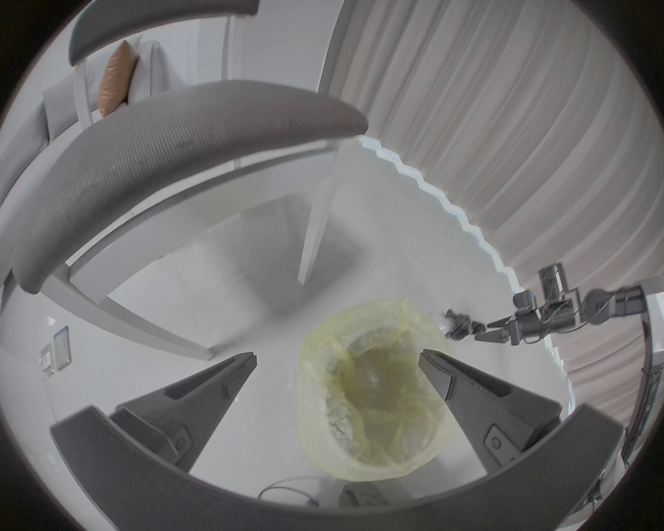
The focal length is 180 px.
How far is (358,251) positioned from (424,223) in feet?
1.634

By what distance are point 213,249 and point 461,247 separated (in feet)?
3.877

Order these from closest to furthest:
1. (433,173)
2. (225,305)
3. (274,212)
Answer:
(225,305), (274,212), (433,173)

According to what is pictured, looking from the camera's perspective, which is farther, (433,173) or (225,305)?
(433,173)

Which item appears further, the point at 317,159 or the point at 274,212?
the point at 274,212

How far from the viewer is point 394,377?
32.7 cm

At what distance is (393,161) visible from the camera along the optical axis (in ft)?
4.122

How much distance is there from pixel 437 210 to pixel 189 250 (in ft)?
4.243

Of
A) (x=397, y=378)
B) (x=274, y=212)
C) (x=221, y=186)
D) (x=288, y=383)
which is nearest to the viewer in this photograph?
(x=221, y=186)

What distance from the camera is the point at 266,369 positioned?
0.385 metres

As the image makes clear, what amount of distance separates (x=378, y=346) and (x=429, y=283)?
519 millimetres

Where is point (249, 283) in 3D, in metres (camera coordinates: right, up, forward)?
(-0.236, -0.051, 0.487)

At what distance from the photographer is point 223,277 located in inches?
18.65

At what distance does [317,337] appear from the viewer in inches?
9.24

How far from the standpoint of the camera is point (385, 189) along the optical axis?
0.958 m

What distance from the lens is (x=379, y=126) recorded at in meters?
1.185

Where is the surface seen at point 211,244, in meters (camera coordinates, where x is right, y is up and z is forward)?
(-0.392, 0.070, 0.514)

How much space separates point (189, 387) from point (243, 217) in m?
0.656

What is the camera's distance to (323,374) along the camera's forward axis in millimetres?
205

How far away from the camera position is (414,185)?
1116 mm

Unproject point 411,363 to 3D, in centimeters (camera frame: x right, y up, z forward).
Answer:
(14.7, -17.9, 29.0)

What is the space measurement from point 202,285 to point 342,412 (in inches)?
18.87

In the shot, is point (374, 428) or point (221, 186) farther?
point (374, 428)
